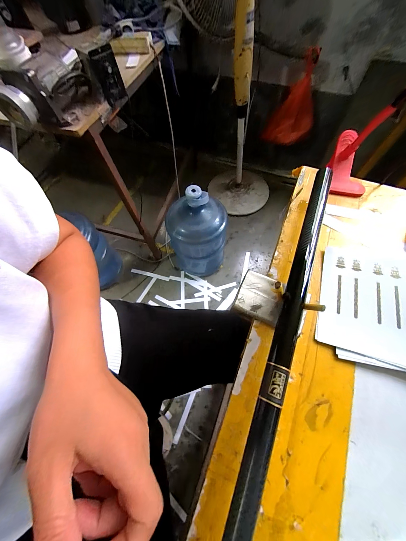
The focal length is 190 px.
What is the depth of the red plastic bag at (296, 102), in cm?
98.8
